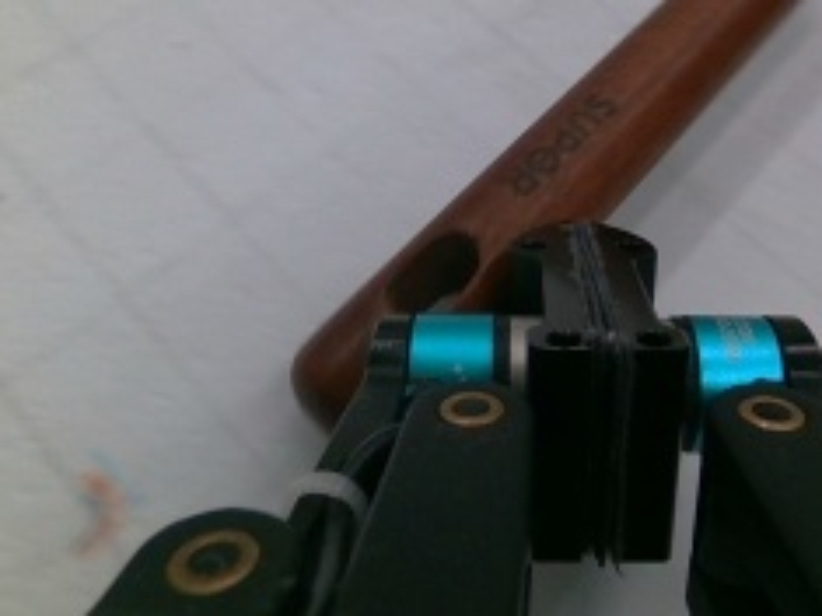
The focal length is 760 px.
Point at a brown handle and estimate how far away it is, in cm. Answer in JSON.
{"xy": [568, 173], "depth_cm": 9.8}
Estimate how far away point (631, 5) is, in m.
0.149
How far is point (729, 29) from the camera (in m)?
0.129
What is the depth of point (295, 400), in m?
0.109
